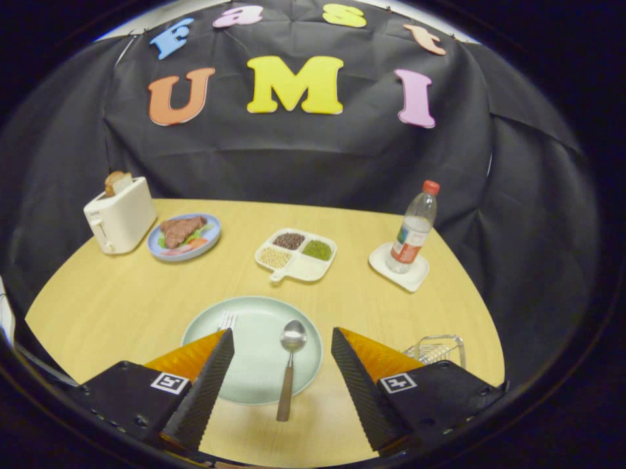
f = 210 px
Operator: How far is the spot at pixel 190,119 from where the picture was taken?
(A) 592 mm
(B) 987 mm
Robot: A
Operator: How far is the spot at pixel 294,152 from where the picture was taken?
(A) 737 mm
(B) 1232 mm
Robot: A
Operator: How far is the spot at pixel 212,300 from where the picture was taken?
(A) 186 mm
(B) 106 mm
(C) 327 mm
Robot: C
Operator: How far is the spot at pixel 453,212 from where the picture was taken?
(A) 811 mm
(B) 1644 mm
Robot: A
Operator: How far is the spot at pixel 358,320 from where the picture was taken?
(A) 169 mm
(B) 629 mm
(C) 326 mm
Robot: C
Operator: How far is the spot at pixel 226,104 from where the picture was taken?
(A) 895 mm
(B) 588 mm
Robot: B
